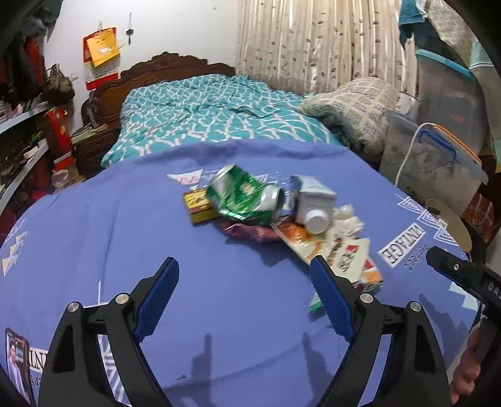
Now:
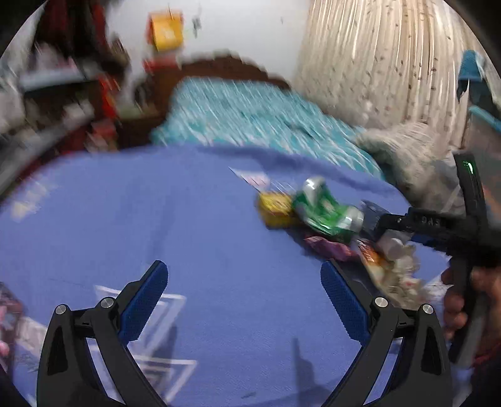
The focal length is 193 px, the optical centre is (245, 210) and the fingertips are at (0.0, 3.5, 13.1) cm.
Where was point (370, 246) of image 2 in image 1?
[291, 222]
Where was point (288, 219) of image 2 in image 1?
[209, 212]
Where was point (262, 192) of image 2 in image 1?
[188, 190]
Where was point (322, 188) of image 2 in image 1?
[240, 174]
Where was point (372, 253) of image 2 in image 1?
[297, 229]
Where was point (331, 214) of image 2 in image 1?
[249, 198]
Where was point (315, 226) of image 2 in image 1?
[226, 215]
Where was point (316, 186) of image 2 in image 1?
[223, 174]
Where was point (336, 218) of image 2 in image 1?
[252, 201]
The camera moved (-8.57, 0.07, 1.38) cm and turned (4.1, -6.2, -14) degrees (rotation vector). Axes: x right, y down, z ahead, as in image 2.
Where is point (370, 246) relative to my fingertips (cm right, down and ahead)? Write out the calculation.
Match in image 1: (291, 222)
Lens distortion: too large to triangulate
Depth by eye ≈ 21.3 cm
Right of the camera ≈ 16.5 cm
Down from the camera ≈ 4.8 cm
From the fingertips = (right, down, depth) − fingertips = (16.5, 4.8, 21.3) − (0.0, 3.5, 13.1) = (16.5, 1.3, 8.2) cm
Between the fingers? no
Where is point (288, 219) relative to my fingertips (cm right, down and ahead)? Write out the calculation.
Match in image 1: (209, 212)
Lens distortion: small
Without the rotation = (209, 212) rotated by (-4.1, 6.2, 14) degrees = (229, 219)
Disparity in x = 229 − 288 = -59 px
Pixels from centre = 229 − 245 = -16 px
Depth = (focal length × move right − pixels from centre × move ahead) ÷ disparity = (193 × (-8.57) − (-16) × 1.38) ÷ (-59) = (-1654.01 − (-22.08)) ÷ (-59) = -1631.93 ÷ (-59) = 27.7 cm
Right of the camera = (x − centre x) × depth ÷ focal length = (288 − 245) × 27.7 ÷ 193 = 6.2 cm
Down from the camera = (y − centre y) × depth ÷ focal length = (219 − 210) × 27.7 ÷ 193 = 1.3 cm
From the fingertips = (right, down, depth) − fingertips = (6.2, 1.3, 27.7) − (0.0, 3.5, 13.1) = (6.2, -2.2, 14.6) cm
Between the fingers? no
